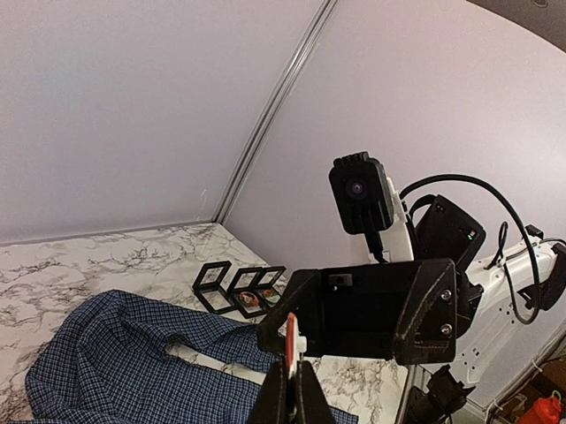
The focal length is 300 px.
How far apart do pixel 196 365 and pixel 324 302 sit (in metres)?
0.298

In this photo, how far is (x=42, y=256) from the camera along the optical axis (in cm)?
41.1

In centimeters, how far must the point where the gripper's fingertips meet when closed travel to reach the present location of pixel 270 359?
45.0

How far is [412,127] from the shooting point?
2.207 ft

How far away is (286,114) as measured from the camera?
33.08 inches

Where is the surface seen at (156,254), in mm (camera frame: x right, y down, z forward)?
(-294, 82, 613)

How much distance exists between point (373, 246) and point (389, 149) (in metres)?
0.568

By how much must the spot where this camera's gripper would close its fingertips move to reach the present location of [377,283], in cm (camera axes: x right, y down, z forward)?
(5.9, -0.8, 10.2)

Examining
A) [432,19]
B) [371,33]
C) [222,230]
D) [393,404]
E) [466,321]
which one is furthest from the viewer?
[222,230]

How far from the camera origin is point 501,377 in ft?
1.895

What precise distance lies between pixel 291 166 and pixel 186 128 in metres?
0.321

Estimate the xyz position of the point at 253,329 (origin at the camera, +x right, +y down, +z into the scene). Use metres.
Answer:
(-0.068, 0.215, 0.546)

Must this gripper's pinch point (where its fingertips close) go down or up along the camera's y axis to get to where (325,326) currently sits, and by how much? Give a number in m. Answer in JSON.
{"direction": "down", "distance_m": 0.028}

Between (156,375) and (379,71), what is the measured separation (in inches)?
32.26

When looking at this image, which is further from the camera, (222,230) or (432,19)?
(222,230)

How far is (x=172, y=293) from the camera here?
53.5cm

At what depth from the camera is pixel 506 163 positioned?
22.26 inches

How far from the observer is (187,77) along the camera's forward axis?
56.0 cm

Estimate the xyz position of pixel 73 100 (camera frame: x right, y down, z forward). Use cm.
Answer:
(-36.4, -19.9, 38.8)

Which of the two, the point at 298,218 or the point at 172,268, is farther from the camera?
the point at 298,218

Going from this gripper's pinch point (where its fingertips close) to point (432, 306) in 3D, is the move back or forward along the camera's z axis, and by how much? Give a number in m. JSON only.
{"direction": "forward", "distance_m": 0.066}

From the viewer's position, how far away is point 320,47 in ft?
2.533

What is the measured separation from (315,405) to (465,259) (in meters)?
0.242

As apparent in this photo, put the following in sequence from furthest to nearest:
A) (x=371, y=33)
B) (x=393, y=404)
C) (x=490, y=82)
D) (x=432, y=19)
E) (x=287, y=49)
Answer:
(x=287, y=49)
(x=371, y=33)
(x=432, y=19)
(x=490, y=82)
(x=393, y=404)

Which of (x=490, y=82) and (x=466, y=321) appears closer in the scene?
(x=466, y=321)

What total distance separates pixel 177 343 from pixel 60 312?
197 millimetres

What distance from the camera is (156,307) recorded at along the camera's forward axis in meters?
0.457
